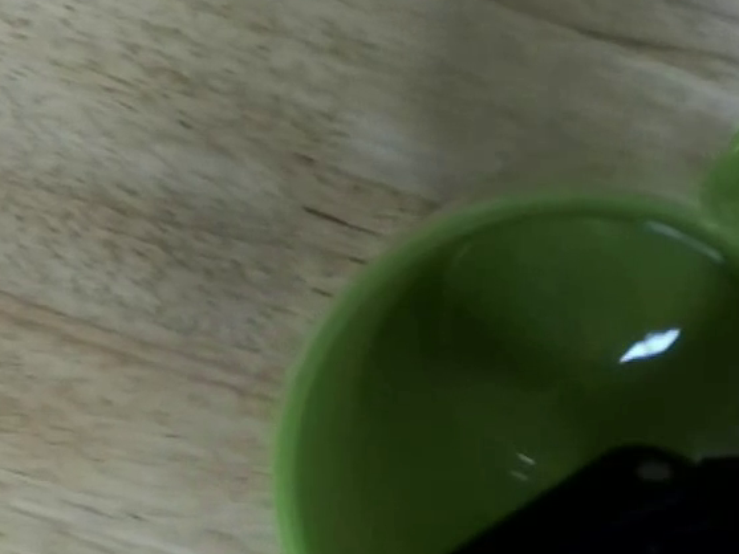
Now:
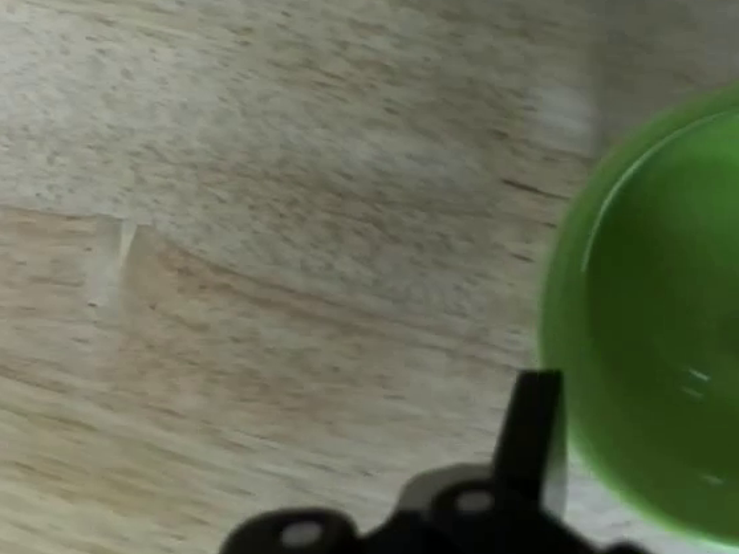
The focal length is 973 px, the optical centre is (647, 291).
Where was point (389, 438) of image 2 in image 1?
[166, 479]
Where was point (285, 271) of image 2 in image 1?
[55, 290]
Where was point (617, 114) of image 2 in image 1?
[435, 147]
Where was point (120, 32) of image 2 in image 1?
out of view
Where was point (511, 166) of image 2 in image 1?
[316, 193]
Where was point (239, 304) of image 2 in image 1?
out of view
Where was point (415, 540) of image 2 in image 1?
on the gripper
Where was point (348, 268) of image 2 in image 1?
[128, 292]
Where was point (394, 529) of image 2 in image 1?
on the gripper
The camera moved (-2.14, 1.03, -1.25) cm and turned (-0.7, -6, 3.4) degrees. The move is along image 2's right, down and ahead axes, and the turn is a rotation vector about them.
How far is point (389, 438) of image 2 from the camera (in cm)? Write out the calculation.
Match in image 1: (166, 479)
Lens distortion: small
Corrected for the turn = (166, 479) rotated by (0.7, 6, -3.4) degrees = (299, 483)
Disparity in x = 299 − 389 = -90 px
Pixels from centre = 299 − 647 = -348 px
Depth = (focal length × move right − pixels from centre × move ahead) ÷ disparity = (973 × (-2.14) − (-348) × (-1.25)) ÷ (-90) = (-2082.22 − 435) ÷ (-90) = -2517.22 ÷ (-90) = 28.0 cm
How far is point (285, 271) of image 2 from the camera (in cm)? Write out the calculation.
Match in image 1: (55, 290)
Lens distortion: small
Corrected for the turn = (55, 290) rotated by (0.7, 6, -3.4) degrees = (187, 309)
Disparity in x = 187 − 285 = -98 px
Pixels from centre = 187 − 647 = -460 px
Depth = (focal length × move right − pixels from centre × move ahead) ÷ disparity = (973 × (-2.14) − (-460) × (-1.25)) ÷ (-98) = (-2082.22 − 575) ÷ (-98) = -2657.22 ÷ (-98) = 27.1 cm
